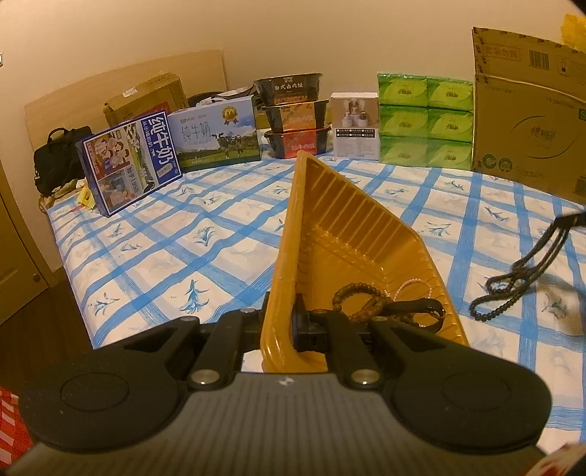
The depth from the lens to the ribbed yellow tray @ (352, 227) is 34.2 cm.
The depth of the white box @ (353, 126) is 69.6 cm.
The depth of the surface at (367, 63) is 112.6 cm.
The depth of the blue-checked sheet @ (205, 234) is 48.5 cm.
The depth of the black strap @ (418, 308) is 24.4 cm.
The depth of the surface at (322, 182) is 32.2 cm.
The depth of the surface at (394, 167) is 65.6 cm.
